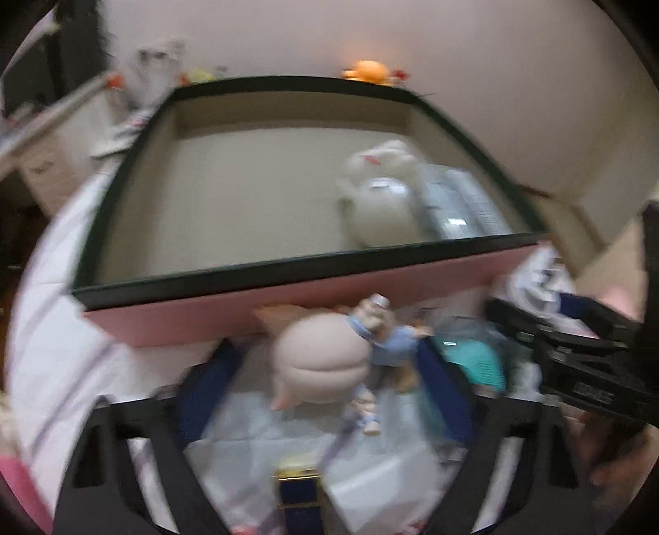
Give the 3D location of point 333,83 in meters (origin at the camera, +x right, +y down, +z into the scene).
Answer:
(0.011, -0.203, 0.221)

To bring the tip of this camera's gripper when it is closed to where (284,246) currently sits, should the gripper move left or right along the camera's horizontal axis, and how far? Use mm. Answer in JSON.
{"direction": "left", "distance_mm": 23}

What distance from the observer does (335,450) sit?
0.321 feet

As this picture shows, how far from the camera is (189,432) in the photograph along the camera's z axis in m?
0.06

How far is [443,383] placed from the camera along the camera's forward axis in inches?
3.10

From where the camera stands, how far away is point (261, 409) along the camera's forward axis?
0.10m

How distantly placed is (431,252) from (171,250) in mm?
146

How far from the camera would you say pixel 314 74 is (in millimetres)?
941

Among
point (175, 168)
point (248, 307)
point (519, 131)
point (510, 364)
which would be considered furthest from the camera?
point (519, 131)

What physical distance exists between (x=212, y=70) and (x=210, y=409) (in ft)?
3.80

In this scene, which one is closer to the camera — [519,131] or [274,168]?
[274,168]

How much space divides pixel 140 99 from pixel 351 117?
1.23 meters

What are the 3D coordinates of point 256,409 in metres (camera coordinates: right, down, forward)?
(-0.031, 0.065, 0.104)

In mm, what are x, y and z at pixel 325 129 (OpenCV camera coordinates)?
(2, -151, 243)

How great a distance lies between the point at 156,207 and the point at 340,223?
0.14 metres

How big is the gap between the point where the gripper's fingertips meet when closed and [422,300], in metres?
0.06

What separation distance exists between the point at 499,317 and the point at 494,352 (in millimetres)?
24

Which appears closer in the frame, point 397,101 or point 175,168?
point 175,168

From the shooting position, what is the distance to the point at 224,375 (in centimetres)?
9.5

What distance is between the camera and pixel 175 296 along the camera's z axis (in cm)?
7.6

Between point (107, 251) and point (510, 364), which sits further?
point (510, 364)

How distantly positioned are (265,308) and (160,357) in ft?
0.23

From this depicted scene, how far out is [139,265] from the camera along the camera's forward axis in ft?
0.42

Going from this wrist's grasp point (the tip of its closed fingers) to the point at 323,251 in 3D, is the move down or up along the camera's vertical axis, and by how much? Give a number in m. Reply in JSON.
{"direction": "up", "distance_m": 0.047}

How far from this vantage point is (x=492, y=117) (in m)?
1.20

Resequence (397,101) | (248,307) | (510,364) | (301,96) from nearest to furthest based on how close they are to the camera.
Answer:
(248,307), (510,364), (301,96), (397,101)

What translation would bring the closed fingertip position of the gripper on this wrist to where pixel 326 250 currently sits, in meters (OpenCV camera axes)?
(0.002, -0.047, 0.025)
